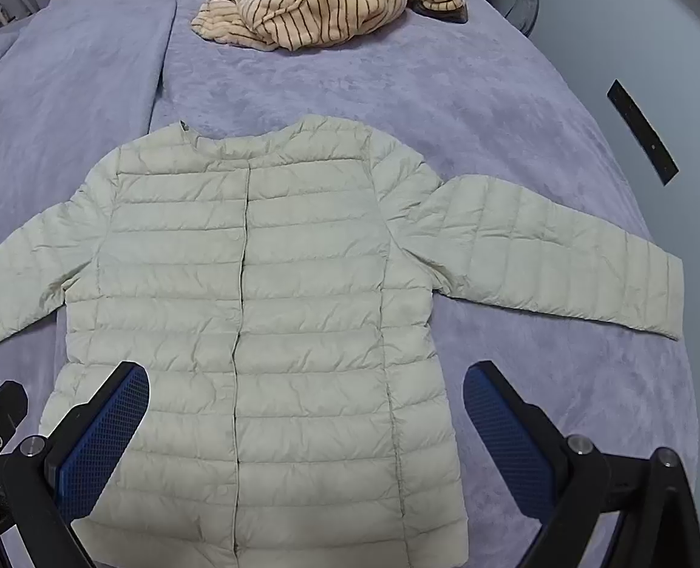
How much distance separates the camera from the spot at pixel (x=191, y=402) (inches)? 12.4 inches from the camera.
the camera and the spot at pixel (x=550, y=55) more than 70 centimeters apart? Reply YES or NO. YES.
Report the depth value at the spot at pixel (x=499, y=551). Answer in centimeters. Around 29.0 centimeters.
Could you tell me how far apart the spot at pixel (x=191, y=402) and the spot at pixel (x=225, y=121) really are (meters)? 0.391 meters
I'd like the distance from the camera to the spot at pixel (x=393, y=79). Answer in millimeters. It's 530 millimeters away.
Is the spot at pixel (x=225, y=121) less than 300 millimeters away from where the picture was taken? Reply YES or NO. NO.
